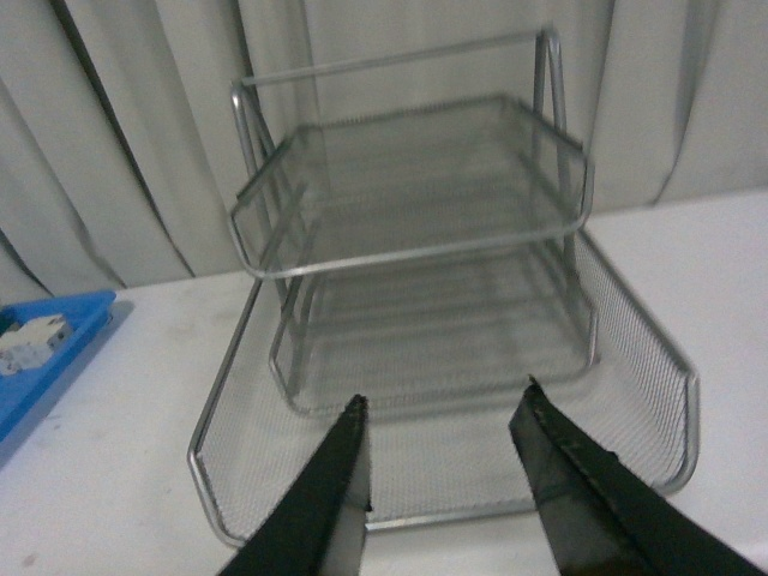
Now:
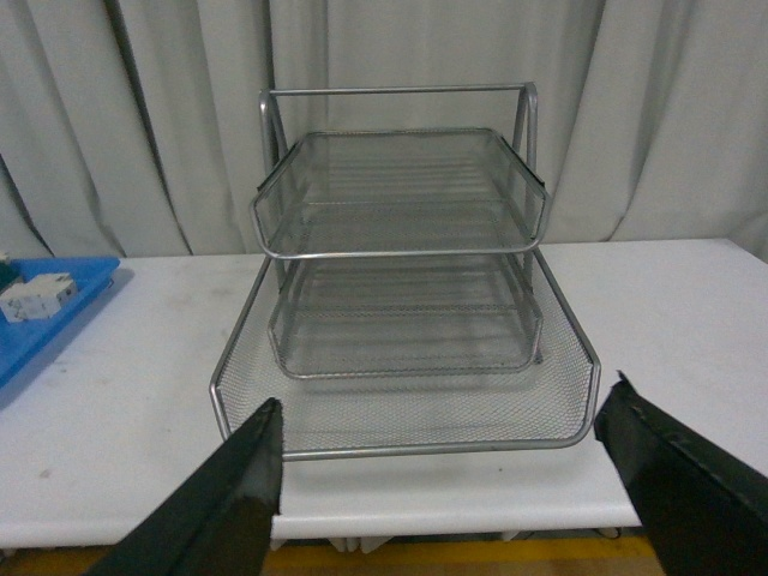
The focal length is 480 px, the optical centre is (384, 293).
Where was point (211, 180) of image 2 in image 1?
[201, 194]
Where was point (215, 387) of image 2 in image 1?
[195, 453]
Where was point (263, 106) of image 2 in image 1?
[236, 100]
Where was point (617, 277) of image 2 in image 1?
[673, 247]
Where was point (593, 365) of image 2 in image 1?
[688, 375]
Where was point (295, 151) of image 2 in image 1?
[284, 149]
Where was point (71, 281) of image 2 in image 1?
[63, 323]
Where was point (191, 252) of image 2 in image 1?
[192, 274]
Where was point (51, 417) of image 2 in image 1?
[41, 484]
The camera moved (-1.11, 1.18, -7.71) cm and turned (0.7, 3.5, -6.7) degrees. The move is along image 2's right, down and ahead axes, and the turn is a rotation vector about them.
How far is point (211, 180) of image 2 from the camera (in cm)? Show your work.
Same point in image 1: (201, 194)
Lens distortion: small
With the camera's turn undone = (201, 194) rotated by (-0.7, -3.5, 6.7) degrees = (180, 175)
Parallax in x = 180 - 211 = -31 px
Pixels from centre = 180 - 384 = -204 px
Depth = (focal length · move right - pixels from centre · move ahead) / parallax = (480 · (-1.11) - (-204) · (-7.71)) / (-31) = (-532.8 - 1572.84) / (-31) = -2105.64 / (-31) = 67.9 cm
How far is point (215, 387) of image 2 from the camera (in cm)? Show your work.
Same point in image 1: (195, 453)
Lens distortion: small
With the camera's turn undone = (195, 453) rotated by (-0.7, -3.5, 6.7) degrees = (141, 438)
Parallax in x = 141 - 215 = -74 px
Pixels from centre = 141 - 384 = -243 px
Depth = (focal length · move right - pixels from centre · move ahead) / parallax = (480 · (-1.11) - (-243) · (-7.71)) / (-74) = (-532.8 - 1873.53) / (-74) = -2406.33 / (-74) = 32.5 cm
